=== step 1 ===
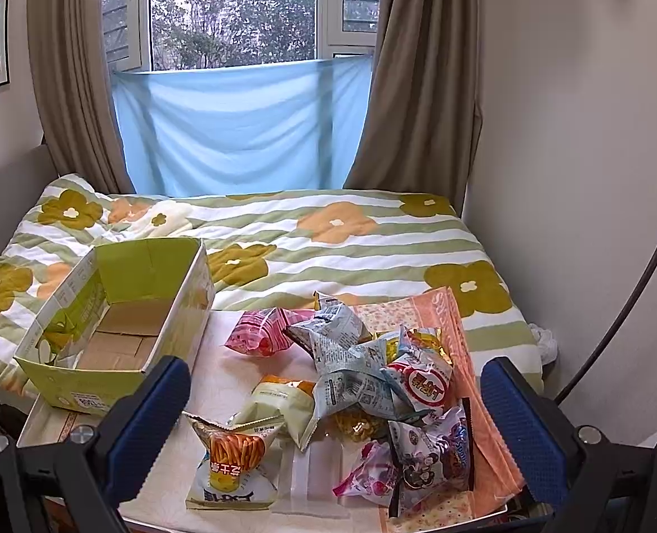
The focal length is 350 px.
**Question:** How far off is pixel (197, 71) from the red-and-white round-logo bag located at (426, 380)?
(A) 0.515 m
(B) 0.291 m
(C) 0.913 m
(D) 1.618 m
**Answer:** D

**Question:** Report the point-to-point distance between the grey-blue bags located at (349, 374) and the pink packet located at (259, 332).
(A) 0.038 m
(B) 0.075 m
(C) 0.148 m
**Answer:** C

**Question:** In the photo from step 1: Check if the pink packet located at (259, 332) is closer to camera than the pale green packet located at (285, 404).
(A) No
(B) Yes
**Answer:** A

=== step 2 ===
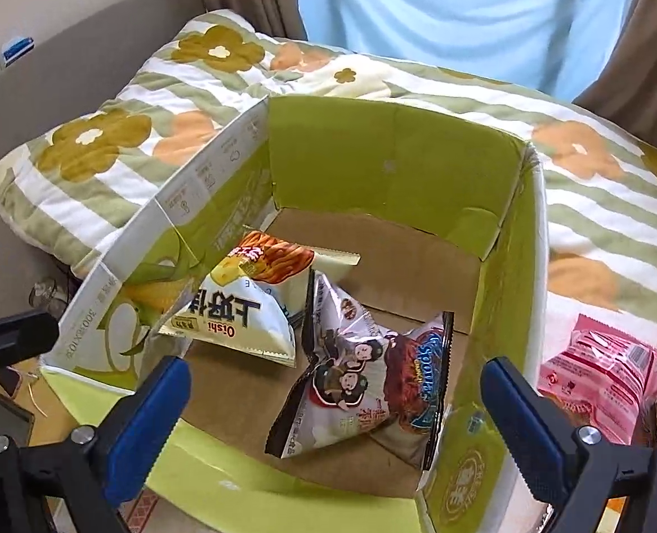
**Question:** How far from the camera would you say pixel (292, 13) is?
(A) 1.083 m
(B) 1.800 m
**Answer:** A

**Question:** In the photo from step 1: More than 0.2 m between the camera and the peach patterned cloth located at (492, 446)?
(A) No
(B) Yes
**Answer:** B

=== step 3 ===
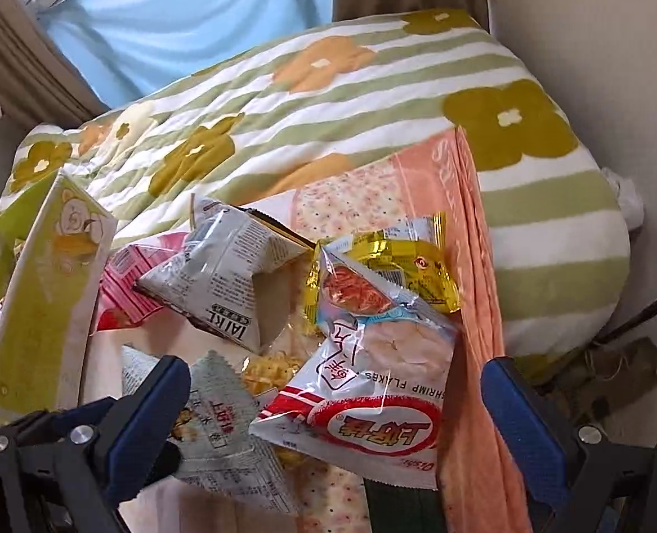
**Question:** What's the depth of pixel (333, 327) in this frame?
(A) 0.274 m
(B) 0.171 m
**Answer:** B

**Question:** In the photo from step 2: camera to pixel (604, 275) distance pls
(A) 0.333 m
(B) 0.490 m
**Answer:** B

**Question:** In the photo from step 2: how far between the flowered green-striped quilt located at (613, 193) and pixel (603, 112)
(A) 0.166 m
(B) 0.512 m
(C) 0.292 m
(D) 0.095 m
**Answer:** B

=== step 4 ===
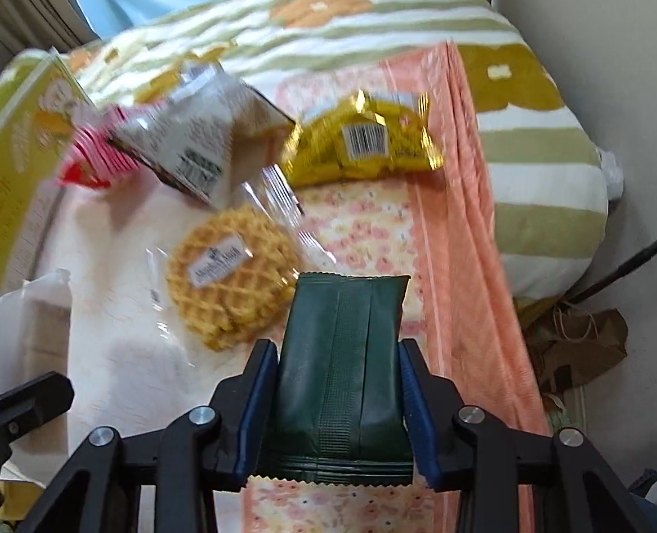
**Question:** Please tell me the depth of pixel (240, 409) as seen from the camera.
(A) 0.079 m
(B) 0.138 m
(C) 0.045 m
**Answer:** A

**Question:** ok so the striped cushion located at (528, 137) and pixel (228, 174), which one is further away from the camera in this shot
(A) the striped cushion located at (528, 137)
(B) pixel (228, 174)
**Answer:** A

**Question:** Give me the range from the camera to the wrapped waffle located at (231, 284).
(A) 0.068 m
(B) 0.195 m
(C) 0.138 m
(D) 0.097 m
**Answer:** B

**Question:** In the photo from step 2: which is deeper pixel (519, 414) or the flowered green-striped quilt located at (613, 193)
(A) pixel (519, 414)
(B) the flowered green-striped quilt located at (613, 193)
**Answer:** B

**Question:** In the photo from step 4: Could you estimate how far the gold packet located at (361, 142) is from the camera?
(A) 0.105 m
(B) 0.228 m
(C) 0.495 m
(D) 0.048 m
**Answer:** B

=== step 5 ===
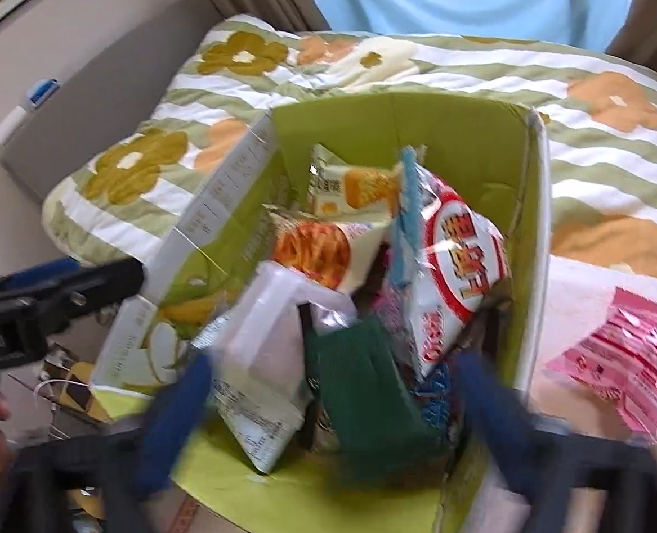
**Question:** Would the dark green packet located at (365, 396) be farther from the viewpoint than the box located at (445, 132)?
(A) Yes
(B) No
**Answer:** B

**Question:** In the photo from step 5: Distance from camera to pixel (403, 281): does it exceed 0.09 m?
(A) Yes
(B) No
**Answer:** A

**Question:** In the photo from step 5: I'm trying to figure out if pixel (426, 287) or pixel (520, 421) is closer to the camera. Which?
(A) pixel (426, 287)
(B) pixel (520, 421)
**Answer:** B

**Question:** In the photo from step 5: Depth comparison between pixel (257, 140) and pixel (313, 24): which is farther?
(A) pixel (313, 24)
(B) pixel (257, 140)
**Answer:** A

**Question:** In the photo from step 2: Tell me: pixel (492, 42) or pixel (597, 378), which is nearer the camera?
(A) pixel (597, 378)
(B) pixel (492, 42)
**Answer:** A

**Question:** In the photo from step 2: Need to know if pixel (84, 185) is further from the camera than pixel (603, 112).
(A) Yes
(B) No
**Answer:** B

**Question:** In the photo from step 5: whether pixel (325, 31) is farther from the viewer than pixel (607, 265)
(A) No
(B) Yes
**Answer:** B

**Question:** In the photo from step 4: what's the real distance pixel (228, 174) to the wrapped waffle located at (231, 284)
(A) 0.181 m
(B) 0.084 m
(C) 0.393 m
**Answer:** B

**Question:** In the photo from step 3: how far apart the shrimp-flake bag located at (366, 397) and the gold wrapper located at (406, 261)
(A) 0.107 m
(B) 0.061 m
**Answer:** A

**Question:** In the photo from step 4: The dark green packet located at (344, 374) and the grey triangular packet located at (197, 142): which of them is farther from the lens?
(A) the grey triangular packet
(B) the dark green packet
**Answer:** A

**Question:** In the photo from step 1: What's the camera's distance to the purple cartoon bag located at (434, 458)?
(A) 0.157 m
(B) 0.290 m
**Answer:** B

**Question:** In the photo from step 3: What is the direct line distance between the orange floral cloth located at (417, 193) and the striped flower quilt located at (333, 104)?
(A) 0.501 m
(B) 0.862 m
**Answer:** A

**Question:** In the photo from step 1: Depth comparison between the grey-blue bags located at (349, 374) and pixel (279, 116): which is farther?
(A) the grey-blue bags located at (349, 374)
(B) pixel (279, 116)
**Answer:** B

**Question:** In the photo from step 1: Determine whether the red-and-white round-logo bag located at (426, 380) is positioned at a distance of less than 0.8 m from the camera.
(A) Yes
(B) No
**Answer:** A

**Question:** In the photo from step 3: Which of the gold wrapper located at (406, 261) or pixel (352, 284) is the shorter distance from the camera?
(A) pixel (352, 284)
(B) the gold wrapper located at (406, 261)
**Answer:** A

